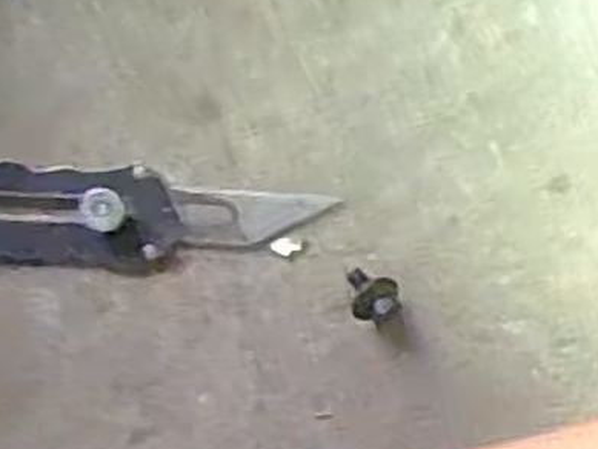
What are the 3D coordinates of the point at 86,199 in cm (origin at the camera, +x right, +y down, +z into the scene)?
(-6.9, -0.8, 37.8)

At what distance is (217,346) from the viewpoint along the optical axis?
38.9 centimetres

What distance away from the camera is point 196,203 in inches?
14.97

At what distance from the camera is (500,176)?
1.224 feet

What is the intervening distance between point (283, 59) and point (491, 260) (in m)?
0.097

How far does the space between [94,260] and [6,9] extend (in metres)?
0.087

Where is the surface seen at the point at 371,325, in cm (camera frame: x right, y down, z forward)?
(2.4, 3.4, 37.2)

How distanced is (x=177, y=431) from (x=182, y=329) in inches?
1.47

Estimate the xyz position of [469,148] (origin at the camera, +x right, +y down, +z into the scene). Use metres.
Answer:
(0.057, -0.026, 0.374)

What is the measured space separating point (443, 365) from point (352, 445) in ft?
0.137

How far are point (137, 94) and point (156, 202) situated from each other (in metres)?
0.037

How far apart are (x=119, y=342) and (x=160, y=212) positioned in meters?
0.049

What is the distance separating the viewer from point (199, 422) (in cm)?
39.4

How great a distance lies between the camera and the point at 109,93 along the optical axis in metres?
0.387

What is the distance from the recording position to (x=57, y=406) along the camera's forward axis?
412 millimetres

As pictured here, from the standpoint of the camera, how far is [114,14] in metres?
0.388

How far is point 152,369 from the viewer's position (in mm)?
395

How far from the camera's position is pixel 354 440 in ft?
1.251
